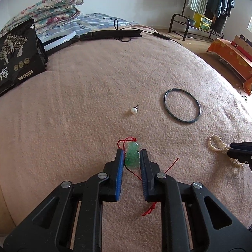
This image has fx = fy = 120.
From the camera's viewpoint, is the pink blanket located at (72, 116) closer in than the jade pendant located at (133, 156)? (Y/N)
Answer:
N.
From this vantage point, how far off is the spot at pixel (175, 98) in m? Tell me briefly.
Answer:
0.186 meters from the camera.
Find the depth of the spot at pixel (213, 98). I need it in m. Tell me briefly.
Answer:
It's about 0.198 meters away.
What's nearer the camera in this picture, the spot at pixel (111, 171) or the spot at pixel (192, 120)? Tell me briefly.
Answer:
That would be the spot at pixel (111, 171).
